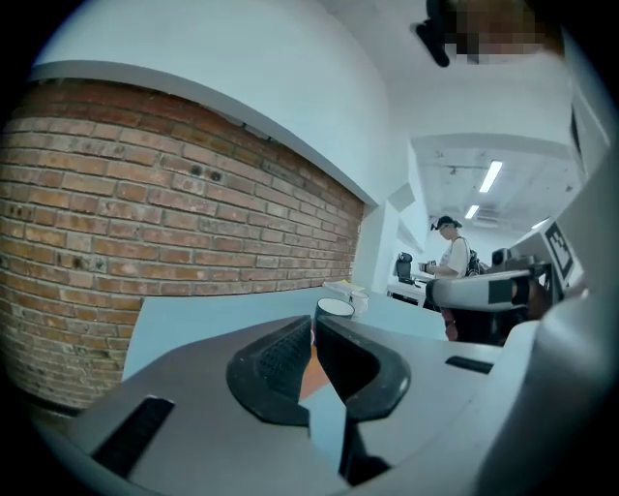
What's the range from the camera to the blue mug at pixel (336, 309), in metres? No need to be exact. Maybe 0.26 metres.
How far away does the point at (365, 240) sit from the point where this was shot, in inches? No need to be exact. Estimated at 44 inches.
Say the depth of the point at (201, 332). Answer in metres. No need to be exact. 0.28 metres from the camera.
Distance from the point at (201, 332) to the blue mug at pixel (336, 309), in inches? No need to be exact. ~13 inches
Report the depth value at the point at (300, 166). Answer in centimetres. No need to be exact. 67 centimetres or so.
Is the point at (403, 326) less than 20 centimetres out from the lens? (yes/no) no
